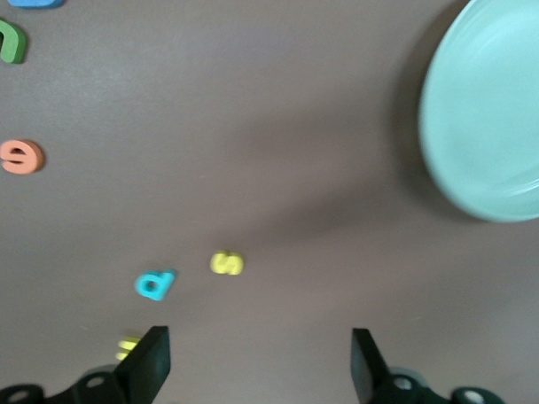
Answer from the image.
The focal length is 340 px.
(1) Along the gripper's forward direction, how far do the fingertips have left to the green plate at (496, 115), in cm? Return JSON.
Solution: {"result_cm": 13.4}
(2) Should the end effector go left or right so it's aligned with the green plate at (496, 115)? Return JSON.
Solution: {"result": "right"}
